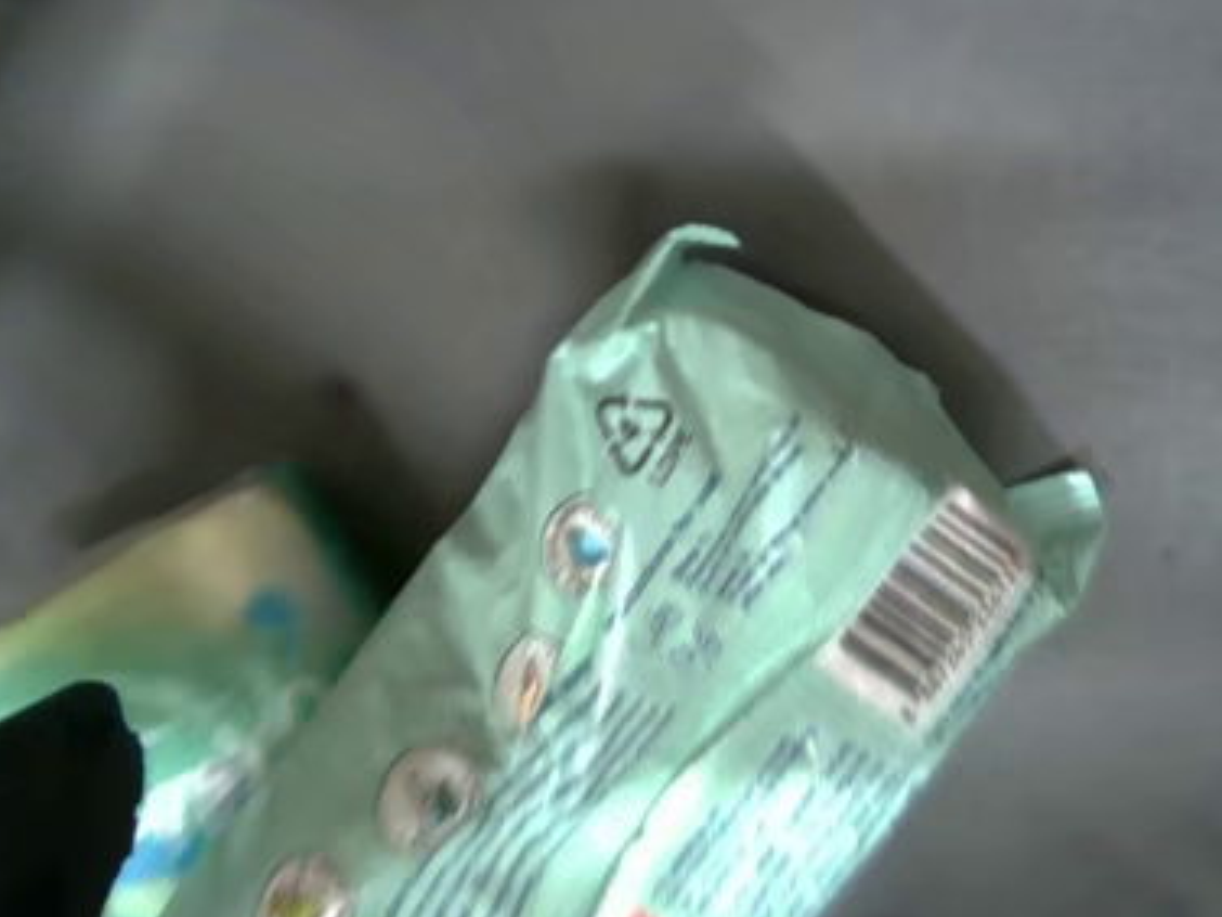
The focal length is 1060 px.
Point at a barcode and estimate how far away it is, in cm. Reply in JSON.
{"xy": [914, 642], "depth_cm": 12.8}
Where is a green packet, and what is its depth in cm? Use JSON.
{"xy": [726, 603], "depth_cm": 12.7}
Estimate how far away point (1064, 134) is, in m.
0.14
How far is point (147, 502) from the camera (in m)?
0.17
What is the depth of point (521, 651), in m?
0.13
